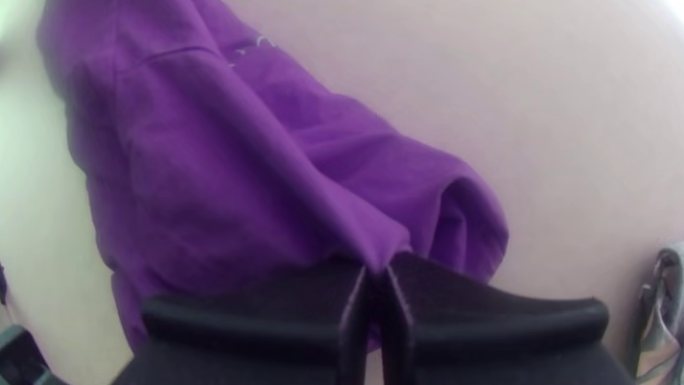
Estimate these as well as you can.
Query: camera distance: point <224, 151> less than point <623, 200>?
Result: yep
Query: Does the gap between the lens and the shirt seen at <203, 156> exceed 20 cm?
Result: nope
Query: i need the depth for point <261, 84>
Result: About 14.9 cm.
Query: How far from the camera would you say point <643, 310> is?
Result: It's about 13.0 cm away.
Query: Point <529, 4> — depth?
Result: It's about 15.2 cm away.
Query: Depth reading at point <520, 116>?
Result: About 15.3 cm from the camera.
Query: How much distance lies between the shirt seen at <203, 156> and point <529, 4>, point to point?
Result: Around 19.4 cm, point to point.
